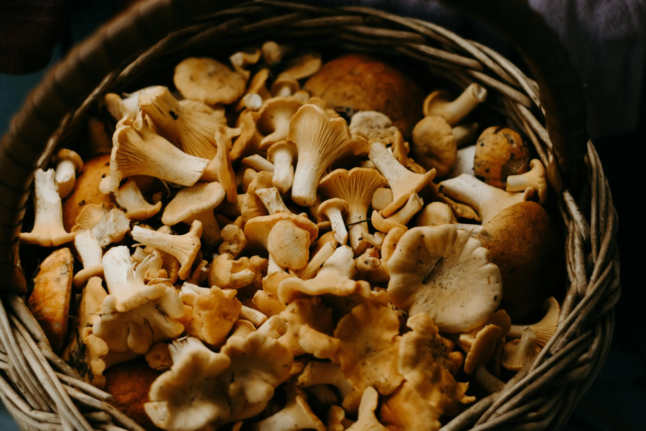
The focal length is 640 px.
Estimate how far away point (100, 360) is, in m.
0.347
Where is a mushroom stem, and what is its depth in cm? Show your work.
Location: (46, 213)
Edges: (44, 170), (48, 246)
Apparent size = sqrt((48 - 44)^2 + (246 - 170)^2) = 76 px
Actual size: about 4.8 cm
Distance from the camera = focal length * actual size / apparent size = 640 * 4.8 / 76 = 40.4 cm
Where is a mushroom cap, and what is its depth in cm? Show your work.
Location: (369, 88)
Edges: (316, 73), (421, 105)
Apparent size = sqrt((421 - 316)^2 + (105 - 73)^2) = 110 px
Actual size: about 8.1 cm
Distance from the camera = focal length * actual size / apparent size = 640 * 8.1 / 110 = 47.1 cm
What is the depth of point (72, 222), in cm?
42.2
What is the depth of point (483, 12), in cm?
31.0
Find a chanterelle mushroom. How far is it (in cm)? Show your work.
Location: (444, 278)
Edges: (396, 249), (497, 307)
Apparent size = sqrt((497 - 396)^2 + (307 - 249)^2) = 116 px
Actual size: about 6.5 cm
Distance from the camera = focal length * actual size / apparent size = 640 * 6.5 / 116 = 35.9 cm
